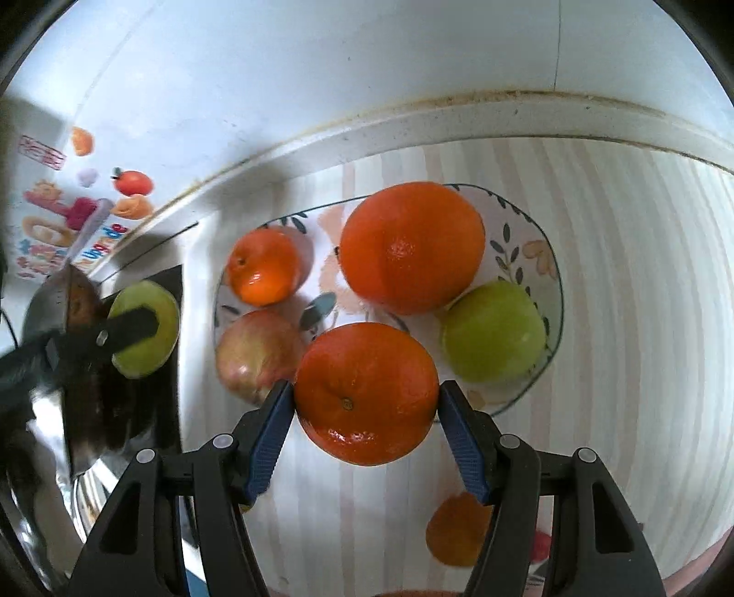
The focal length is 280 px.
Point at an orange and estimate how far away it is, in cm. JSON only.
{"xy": [365, 380], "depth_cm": 9.9}
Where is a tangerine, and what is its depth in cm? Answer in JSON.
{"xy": [264, 266], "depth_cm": 19.4}
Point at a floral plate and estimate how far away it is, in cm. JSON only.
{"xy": [518, 253], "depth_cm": 16.6}
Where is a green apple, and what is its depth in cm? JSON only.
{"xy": [493, 330], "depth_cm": 12.7}
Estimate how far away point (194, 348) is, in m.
0.280
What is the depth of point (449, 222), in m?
0.129
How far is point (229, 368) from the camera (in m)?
0.171
